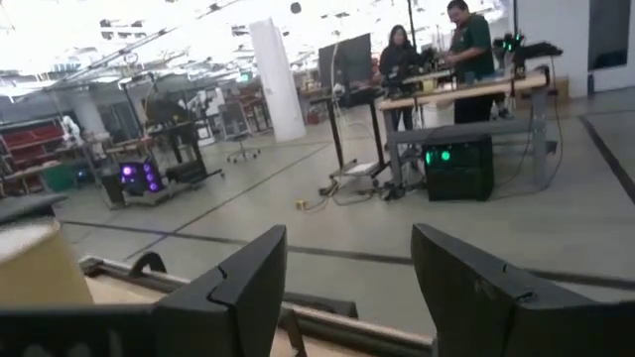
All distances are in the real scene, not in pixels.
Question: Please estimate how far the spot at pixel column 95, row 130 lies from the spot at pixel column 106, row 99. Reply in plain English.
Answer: Measured in 3D, the distance from the spot at pixel column 95, row 130 to the spot at pixel column 106, row 99 is 0.56m.

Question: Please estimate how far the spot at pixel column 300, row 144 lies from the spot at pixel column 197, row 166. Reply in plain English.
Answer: Measured in 3D, the distance from the spot at pixel column 300, row 144 to the spot at pixel column 197, row 166 is 1.77m.

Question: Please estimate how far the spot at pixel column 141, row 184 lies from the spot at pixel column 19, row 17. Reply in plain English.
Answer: Measured in 3D, the distance from the spot at pixel column 141, row 184 to the spot at pixel column 19, row 17 is 3.00m.

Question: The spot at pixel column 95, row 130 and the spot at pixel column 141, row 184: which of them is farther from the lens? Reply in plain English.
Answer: In this photo, of the spot at pixel column 95, row 130 and the spot at pixel column 141, row 184, the more distant one is the spot at pixel column 95, row 130.

